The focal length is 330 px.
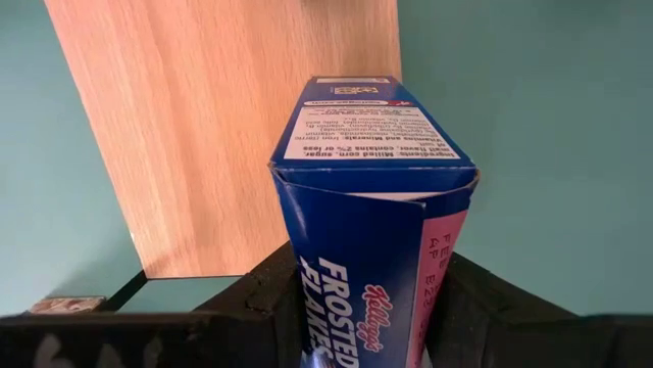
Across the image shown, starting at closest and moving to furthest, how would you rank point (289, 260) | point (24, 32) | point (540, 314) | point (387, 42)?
point (540, 314)
point (289, 260)
point (387, 42)
point (24, 32)

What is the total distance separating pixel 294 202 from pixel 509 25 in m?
0.218

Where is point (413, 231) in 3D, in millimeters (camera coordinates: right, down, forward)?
(15, 8, 59)

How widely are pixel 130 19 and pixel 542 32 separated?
0.250 meters

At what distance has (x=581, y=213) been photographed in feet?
0.798

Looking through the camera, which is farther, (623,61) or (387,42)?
(623,61)

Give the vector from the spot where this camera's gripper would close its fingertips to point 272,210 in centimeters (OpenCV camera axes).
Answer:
(-4.9, -0.4, 11.6)

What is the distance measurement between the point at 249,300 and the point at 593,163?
0.868 feet

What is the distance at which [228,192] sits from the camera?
0.223 meters

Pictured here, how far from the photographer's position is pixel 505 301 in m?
0.061

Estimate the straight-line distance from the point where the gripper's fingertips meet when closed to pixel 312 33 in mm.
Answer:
121

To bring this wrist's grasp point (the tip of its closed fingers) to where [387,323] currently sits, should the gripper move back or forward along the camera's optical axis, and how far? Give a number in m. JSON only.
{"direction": "back", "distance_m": 0.038}

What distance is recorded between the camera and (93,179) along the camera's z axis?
29.8cm

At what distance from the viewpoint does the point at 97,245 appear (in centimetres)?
32.3

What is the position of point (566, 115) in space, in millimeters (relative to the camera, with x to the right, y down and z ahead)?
(161, -49, 222)

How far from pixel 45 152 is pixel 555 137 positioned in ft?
1.365

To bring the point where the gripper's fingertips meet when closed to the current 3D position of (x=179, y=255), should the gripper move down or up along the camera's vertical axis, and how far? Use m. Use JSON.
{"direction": "down", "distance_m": 0.031}

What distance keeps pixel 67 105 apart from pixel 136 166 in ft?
0.381

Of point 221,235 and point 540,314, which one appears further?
point 221,235

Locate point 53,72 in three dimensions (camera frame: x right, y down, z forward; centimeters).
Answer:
(-22.2, -9.2, 26.2)

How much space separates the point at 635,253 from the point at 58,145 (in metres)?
0.481

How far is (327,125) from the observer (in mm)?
84

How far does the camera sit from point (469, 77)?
0.726 ft

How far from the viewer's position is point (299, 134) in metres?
0.078

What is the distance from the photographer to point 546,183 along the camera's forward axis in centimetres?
23.9

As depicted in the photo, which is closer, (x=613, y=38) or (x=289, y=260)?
(x=289, y=260)

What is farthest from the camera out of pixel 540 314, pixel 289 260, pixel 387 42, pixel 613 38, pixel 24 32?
pixel 24 32
